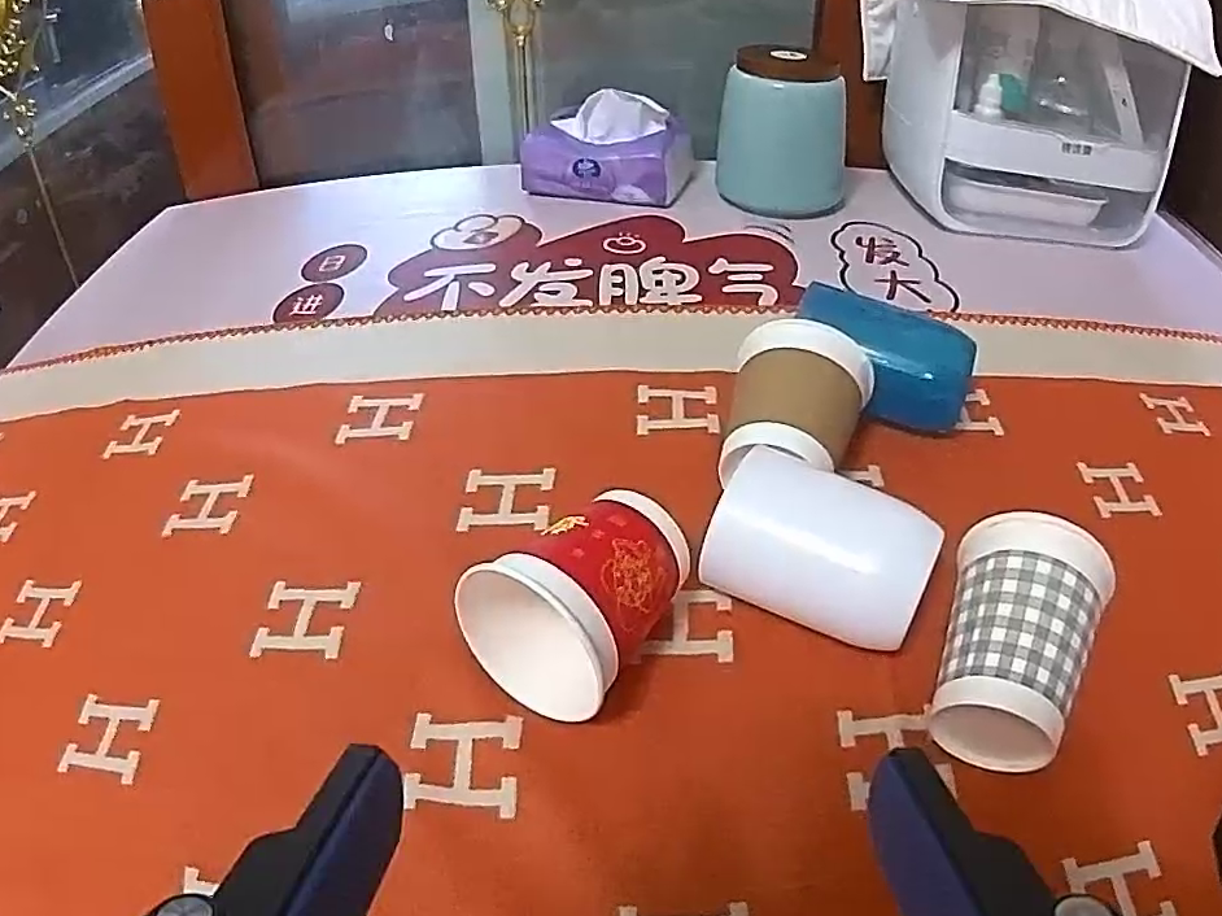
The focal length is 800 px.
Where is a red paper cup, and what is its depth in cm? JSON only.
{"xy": [554, 614], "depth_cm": 30.3}
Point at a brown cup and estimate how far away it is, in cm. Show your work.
Position in the image: (806, 379)
Edges: (732, 396), (858, 421)
Span in pixels = sqrt((858 - 732)^2 + (421 - 396)^2) = 128 px
True span ≈ 6.5 cm
Distance from the camera = focal length * true span / span in pixels = 800 * 6.5 / 128 = 40.6 cm
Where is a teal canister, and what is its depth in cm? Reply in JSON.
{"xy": [785, 99], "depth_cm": 57.6}
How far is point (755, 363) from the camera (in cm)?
40.2
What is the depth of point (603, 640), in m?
0.29
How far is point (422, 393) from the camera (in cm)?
47.7
